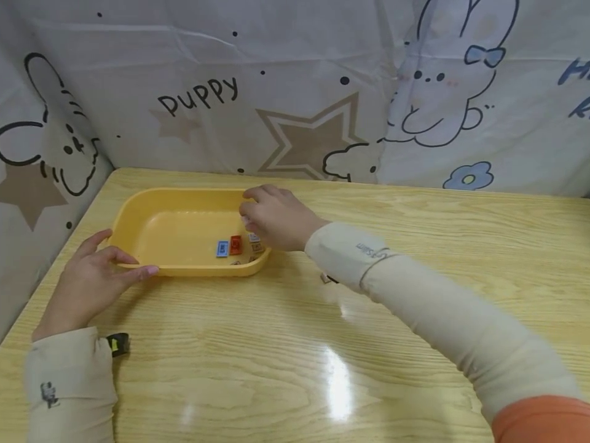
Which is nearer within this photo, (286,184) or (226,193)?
(226,193)

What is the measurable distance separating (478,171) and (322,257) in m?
0.447

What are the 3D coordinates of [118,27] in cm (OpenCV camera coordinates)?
(-23.8, -29.0, 41.9)

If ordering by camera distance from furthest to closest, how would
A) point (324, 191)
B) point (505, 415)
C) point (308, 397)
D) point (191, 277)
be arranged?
point (324, 191) > point (191, 277) > point (308, 397) > point (505, 415)

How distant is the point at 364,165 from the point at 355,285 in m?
0.347

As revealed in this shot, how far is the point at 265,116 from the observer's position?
50.6cm

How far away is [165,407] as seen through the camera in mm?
385

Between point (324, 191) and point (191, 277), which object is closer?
point (191, 277)

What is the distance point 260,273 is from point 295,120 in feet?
0.936

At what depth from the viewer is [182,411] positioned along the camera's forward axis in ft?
1.262

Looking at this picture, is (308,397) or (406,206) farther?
(406,206)

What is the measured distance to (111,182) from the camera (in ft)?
2.016

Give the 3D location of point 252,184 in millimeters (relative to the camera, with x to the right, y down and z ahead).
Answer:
(-88, -87, 643)

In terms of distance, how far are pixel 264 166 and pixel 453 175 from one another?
376mm

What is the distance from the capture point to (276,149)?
1.855ft

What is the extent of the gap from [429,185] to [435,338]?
43.9cm

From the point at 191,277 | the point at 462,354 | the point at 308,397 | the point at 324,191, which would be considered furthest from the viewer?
the point at 324,191

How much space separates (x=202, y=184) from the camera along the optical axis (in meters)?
0.627

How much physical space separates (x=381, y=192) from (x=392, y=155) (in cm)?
8.7

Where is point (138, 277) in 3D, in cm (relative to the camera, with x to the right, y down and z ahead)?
(-20.7, 8.2, 41.0)

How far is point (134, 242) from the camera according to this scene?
0.511 metres

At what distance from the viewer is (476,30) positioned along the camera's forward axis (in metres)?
0.397

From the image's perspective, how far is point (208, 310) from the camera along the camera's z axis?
46.1 cm
